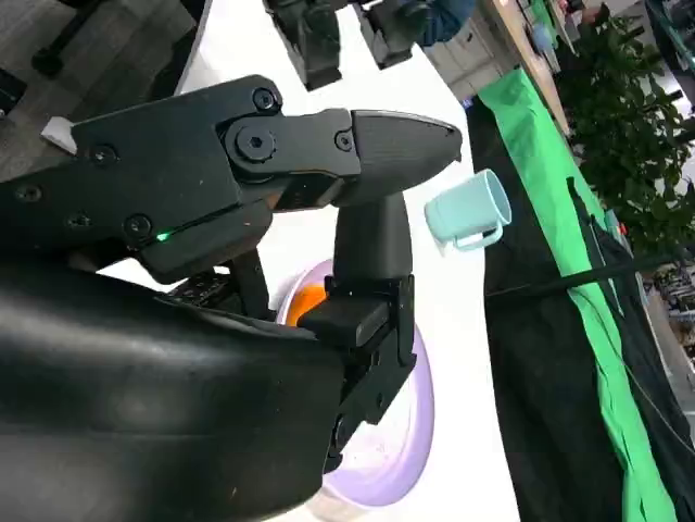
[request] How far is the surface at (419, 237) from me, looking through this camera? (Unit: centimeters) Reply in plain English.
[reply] Close to 55.3 centimeters.
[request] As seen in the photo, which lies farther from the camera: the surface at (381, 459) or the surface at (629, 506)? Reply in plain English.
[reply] The surface at (629, 506) is further.
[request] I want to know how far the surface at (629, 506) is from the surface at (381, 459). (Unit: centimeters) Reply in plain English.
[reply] About 58.9 centimeters.
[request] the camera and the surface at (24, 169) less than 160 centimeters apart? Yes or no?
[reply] Yes.
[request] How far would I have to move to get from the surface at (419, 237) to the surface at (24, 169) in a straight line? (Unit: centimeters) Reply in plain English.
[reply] It comes to 81.1 centimeters.
